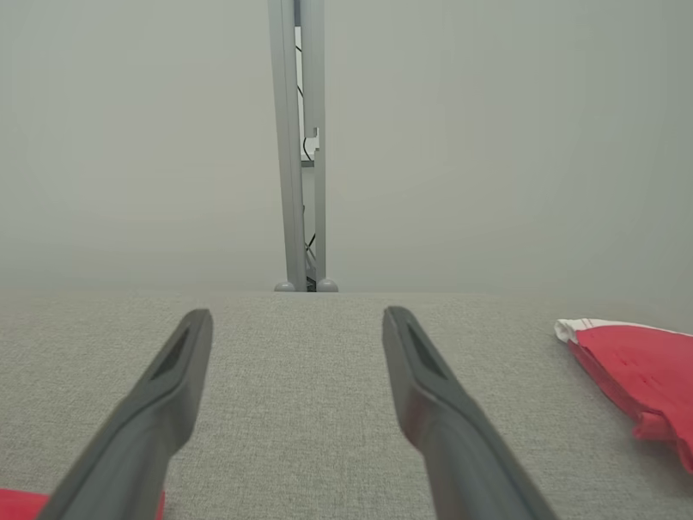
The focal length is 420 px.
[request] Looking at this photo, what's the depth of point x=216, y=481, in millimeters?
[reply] about 233 millimeters
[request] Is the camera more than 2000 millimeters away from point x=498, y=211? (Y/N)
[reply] N
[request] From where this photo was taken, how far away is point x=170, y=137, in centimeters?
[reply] about 63.6 centimeters
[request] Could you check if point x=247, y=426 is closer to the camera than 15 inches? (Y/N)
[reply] Y
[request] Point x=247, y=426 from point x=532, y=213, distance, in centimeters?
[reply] about 58.2 centimeters
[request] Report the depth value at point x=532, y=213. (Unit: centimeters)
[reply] about 69.8 centimeters
